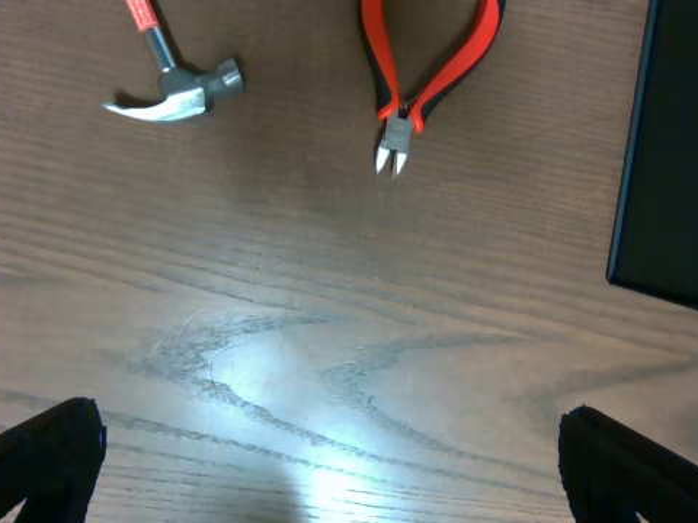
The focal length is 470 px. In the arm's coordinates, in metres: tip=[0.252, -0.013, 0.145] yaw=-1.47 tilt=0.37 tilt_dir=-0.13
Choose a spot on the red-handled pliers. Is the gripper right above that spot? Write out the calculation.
Red-handled pliers: at (404, 114)
Spot straight below the gripper: (308, 296)
Gap right in the image ≈ 0.048 m
Gap up in the image ≈ 0.094 m
Image right, in the arm's axes = (cos(yaw), sin(yaw)) = (cos(-1.47), sin(-1.47)) = (0.101, -0.995)
Image up, in the arm's axes = (-sin(yaw), cos(yaw)) = (0.995, 0.101)
Move = gap right * image right + gap up * image up = 0.048 * (0.101, -0.995) + 0.094 * (0.995, 0.101) = (0.098, -0.038) m
Target = tip + move = (0.252, -0.013) + (0.098, -0.038) = (0.350, -0.051) m
Length of the move = sqrt(0.098^2 + (-0.038)^2) = 0.105 m
Lined up (within 0.02 m)? 0.105 >= 0.02, so no
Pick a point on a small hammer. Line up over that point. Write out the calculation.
Small hammer: at (191, 89)
Spot straight below the gripper: (308, 296)
Gap right in the image ≈ -0.056 m
Gap up in the image ≈ 0.102 m
Image right, in the arm's axes = (cos(yaw), sin(yaw)) = (cos(-1.47), sin(-1.47)) = (0.101, -0.995)
Image up, in the arm's axes = (-sin(yaw), cos(yaw)) = (0.995, 0.101)
Move = gap right * image right + gap up * image up = -0.056 * (0.101, -0.995) + 0.102 * (0.995, 0.101) = (0.096, 0.066) m
Target = tip + move = (0.252, -0.013) + (0.096, 0.066) = (0.348, 0.053) m
Length of the move = sqrt(0.096^2 + 0.066^2) = 0.116 m
Already lined up (within 0.02 m)? 0.116 >= 0.02, so no
